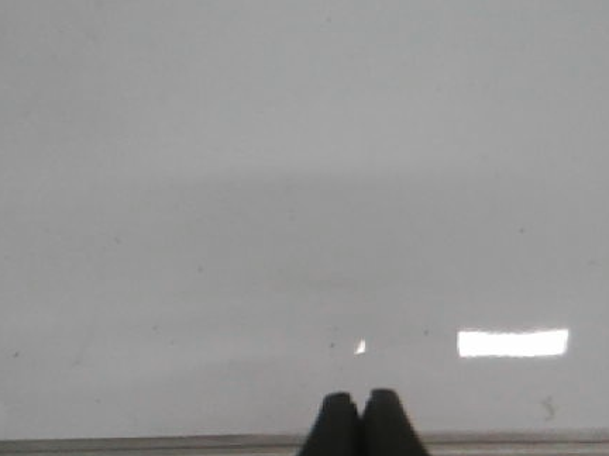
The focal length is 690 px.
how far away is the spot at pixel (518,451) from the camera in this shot ~0.158 metres.
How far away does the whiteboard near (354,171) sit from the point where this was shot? ~0.172 metres.
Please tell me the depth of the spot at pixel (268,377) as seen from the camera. ~0.170 metres.
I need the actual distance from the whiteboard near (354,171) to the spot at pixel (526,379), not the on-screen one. ~0.066 metres.
